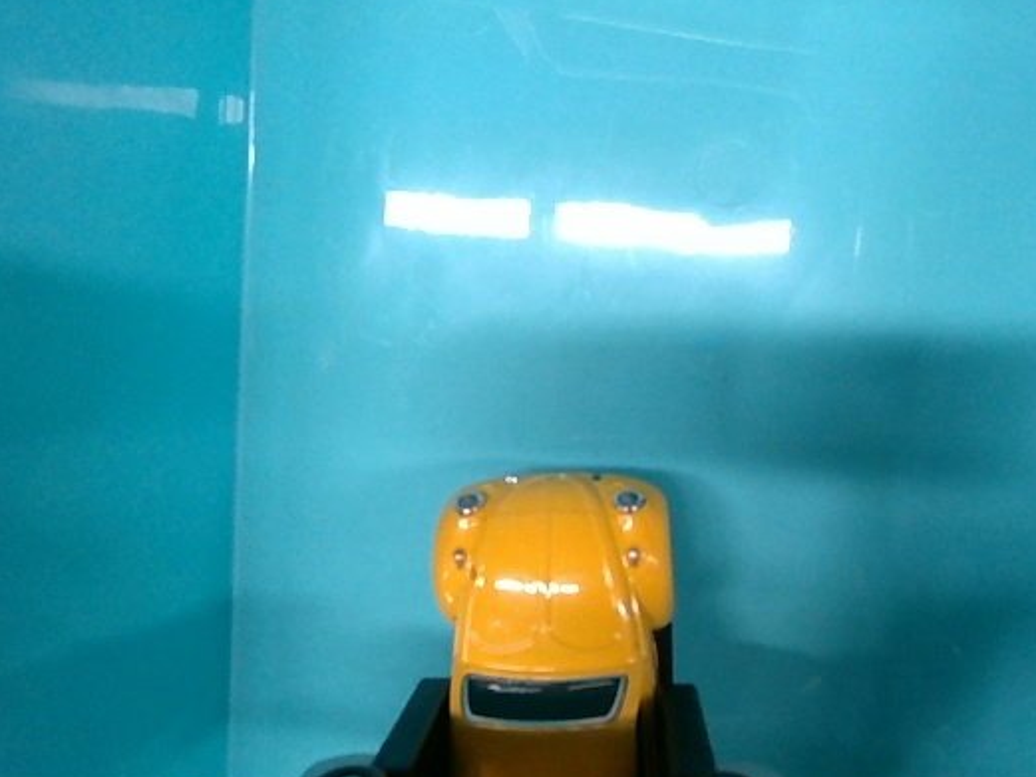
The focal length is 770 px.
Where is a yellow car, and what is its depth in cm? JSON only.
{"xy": [551, 561], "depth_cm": 14.6}
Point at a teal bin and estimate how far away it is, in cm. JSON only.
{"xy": [858, 263], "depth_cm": 16.8}
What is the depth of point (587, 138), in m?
0.171
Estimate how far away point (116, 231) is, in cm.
15.0
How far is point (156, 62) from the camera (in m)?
0.153
